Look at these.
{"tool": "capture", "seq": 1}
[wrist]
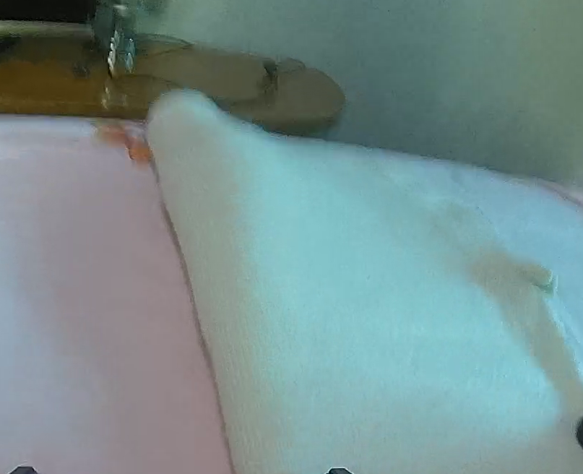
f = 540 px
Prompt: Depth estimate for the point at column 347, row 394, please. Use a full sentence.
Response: From where the picture was taken, the point at column 347, row 394 is about 17.3 cm away.

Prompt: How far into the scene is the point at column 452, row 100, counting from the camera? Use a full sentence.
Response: From the viewpoint of this photo, the point at column 452, row 100 is 132.5 cm away.

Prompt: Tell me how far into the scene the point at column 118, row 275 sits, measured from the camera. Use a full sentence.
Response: As far as I can tell, the point at column 118, row 275 is 21.8 cm from the camera.

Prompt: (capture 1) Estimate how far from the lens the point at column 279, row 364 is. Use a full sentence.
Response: As far as I can tell, the point at column 279, row 364 is 18.4 cm from the camera.

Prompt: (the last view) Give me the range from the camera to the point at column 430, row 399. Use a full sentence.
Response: The camera is separated from the point at column 430, row 399 by 17.9 cm.

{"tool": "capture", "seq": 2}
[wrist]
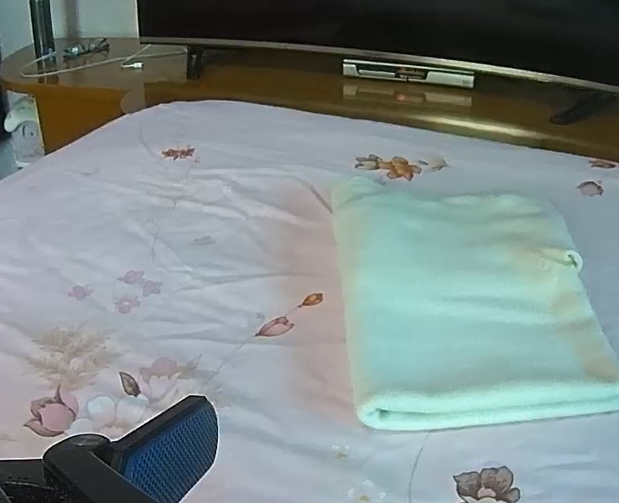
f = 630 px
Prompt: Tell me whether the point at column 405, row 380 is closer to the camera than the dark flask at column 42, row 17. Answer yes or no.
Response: yes

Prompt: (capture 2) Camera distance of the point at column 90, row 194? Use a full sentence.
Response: The range from the camera to the point at column 90, row 194 is 62.5 cm.

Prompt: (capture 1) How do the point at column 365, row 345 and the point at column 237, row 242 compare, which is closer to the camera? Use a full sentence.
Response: When the point at column 365, row 345 and the point at column 237, row 242 are compared by distance to the camera, the closer is the point at column 365, row 345.

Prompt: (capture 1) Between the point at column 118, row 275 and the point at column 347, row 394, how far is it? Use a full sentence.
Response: A string stretched from the point at column 347, row 394 to the point at column 118, row 275 would measure 10.7 cm.

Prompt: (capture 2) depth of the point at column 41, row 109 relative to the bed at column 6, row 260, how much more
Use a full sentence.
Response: Seen from the camera, the point at column 41, row 109 lies further off than the bed at column 6, row 260 by about 92.2 cm.

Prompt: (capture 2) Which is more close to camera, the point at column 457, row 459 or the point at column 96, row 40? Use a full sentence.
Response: Weighing the point at column 457, row 459 against the point at column 96, row 40 for camera distance, the nearer is the point at column 457, row 459.

